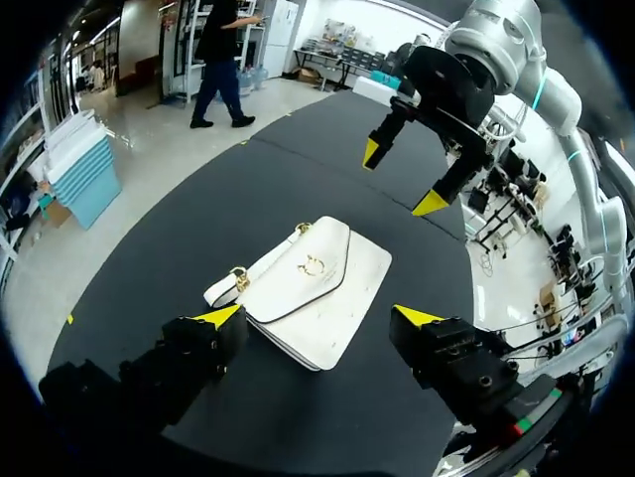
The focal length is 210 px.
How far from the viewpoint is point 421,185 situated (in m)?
0.603

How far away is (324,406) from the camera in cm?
21.1

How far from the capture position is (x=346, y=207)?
441 millimetres

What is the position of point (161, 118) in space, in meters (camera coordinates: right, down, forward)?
(-2.173, -1.632, 1.967)

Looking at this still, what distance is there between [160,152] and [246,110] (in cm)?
143.8

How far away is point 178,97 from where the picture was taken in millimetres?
2325

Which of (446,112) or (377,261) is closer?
(446,112)

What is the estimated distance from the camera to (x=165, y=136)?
174.9cm

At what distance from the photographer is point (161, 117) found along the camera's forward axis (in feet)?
6.521

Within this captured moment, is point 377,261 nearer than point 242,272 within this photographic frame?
No

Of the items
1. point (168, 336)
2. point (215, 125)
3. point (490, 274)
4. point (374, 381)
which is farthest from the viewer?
point (215, 125)

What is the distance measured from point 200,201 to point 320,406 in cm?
39.7

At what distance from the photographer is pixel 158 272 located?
0.253 metres

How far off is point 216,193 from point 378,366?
1.367 ft

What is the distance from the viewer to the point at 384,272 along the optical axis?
293 mm

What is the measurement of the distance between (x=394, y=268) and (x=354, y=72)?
5486mm

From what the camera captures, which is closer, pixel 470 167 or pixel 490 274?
pixel 470 167

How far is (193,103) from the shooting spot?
236.7 cm

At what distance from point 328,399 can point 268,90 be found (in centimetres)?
434.6

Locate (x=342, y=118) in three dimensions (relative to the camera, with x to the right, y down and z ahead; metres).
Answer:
(0.106, -0.491, 0.778)

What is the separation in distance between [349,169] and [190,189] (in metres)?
0.393

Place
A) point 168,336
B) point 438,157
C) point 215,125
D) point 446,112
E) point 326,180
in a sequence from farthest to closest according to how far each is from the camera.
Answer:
point 215,125 → point 438,157 → point 326,180 → point 446,112 → point 168,336

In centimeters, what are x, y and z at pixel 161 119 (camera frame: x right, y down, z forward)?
(-215.2, -160.3, 195.5)
